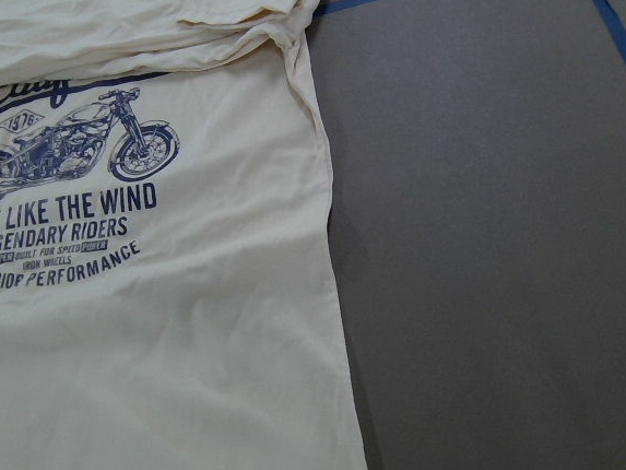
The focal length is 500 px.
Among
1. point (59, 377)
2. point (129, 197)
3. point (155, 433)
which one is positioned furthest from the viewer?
point (129, 197)

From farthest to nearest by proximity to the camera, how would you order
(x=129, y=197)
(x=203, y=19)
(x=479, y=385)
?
(x=203, y=19), (x=129, y=197), (x=479, y=385)

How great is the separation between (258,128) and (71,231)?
0.143 metres

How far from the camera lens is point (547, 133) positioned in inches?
11.85

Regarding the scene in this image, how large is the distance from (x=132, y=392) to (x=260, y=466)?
8.6 cm

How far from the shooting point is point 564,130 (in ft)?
0.984

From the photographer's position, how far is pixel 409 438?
25.2 centimetres

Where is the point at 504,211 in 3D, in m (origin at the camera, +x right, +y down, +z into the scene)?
(0.109, -0.013, 0.288)

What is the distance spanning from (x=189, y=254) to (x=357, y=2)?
0.724ft

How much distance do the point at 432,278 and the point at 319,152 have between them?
110mm

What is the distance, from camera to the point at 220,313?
0.296 metres

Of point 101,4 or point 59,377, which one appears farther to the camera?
point 101,4

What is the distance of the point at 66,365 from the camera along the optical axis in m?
0.302

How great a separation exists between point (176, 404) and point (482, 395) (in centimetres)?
16.4

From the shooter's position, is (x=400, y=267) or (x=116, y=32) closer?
(x=400, y=267)

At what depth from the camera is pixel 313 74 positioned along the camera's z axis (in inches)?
13.97

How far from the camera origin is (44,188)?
1.168 ft

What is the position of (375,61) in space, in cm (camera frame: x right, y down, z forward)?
(4.3, -11.9, 34.8)

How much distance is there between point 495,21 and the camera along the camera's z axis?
341mm

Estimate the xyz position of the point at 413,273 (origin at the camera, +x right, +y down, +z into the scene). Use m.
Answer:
(0.057, 0.022, 0.285)

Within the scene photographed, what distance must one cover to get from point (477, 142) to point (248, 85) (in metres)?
0.164

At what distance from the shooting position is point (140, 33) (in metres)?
0.401

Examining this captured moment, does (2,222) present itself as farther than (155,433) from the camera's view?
Yes
